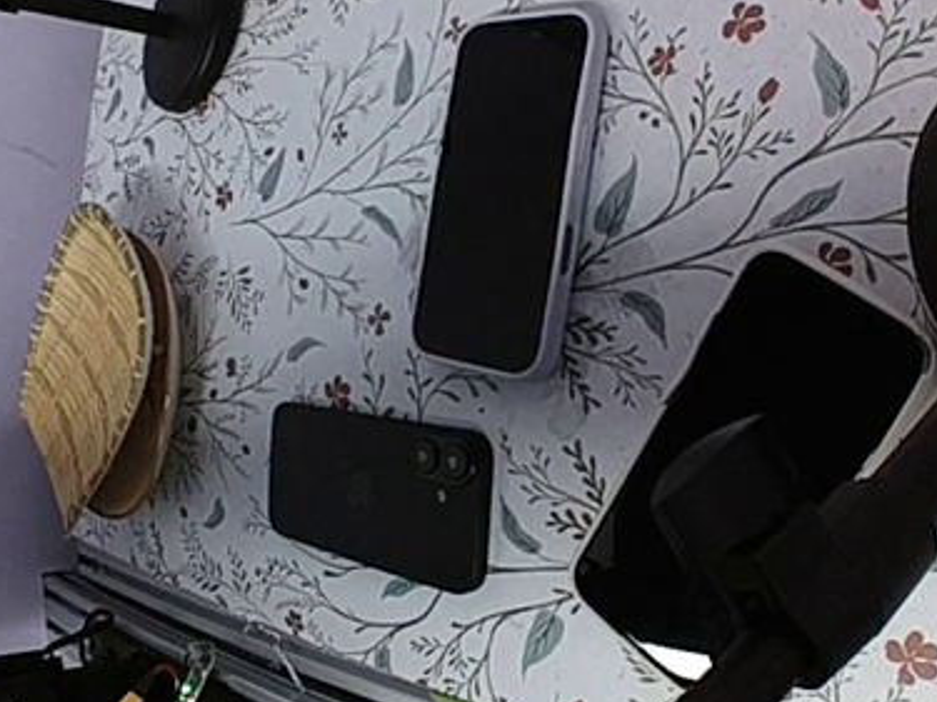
Which direction, right or left, would a robot push the lavender-cased phone to get it to the woven coaster located at [86, 363]?
Answer:
left
Against the woven coaster located at [86, 363], is the lavender-cased phone nearer to or farther from the camera? Reply closer or farther.
Answer:
closer
The woven coaster located at [86, 363] won't move. To reach it, does the lavender-cased phone go up or down in the image?
Answer:
down
